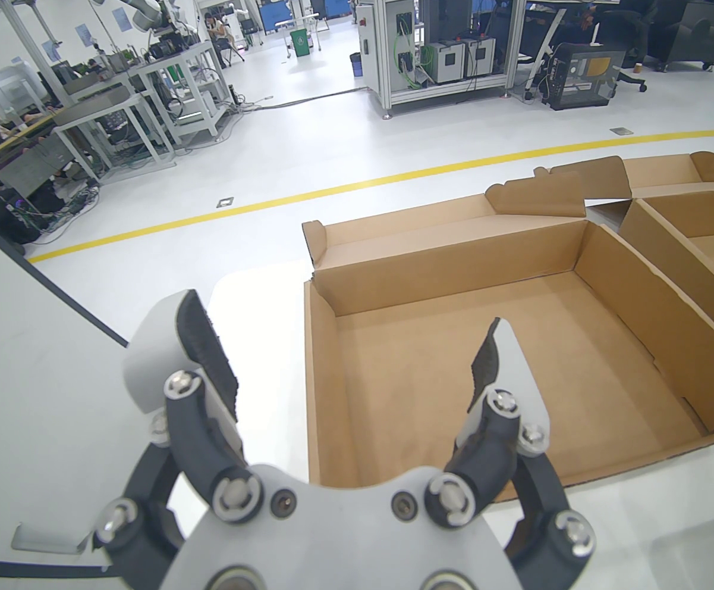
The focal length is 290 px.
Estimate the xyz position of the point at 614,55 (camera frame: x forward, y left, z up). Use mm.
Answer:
(2126, -2043, 1900)

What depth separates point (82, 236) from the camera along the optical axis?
223.6 centimetres

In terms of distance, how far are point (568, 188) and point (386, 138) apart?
2.403 meters

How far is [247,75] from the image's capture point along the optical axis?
4.715m

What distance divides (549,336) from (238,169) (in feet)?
9.180

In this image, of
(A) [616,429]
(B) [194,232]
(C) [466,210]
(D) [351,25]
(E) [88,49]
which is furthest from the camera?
(D) [351,25]

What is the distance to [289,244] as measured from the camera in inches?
65.59

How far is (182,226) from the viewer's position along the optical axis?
2021 millimetres

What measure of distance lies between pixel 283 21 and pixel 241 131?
4447 millimetres

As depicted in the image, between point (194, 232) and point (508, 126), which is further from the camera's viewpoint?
point (508, 126)

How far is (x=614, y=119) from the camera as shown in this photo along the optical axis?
216.8 centimetres

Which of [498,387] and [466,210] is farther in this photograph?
[466,210]

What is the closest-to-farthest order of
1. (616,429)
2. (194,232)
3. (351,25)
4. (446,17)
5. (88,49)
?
(616,429) < (194,232) < (446,17) < (88,49) < (351,25)

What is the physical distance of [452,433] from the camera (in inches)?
9.60

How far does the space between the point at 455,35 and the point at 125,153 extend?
394.0cm

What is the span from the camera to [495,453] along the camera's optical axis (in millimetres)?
70

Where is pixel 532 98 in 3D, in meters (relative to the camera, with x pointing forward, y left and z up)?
(2.633, -1.628, 1.814)

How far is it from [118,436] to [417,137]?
2618 mm

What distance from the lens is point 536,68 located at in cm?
244.9

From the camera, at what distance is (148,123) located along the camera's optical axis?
286.0cm

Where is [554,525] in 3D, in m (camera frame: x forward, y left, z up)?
(0.062, -0.046, -0.054)

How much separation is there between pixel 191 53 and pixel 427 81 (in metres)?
2.438

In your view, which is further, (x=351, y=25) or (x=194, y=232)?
(x=351, y=25)
